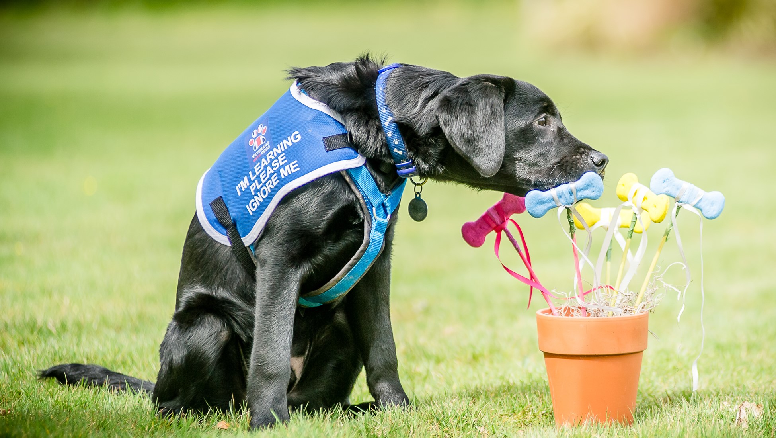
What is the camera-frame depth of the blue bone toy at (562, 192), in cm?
539.1
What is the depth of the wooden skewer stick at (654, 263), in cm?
547.3
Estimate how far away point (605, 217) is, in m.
5.684
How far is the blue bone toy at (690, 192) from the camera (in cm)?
532.0
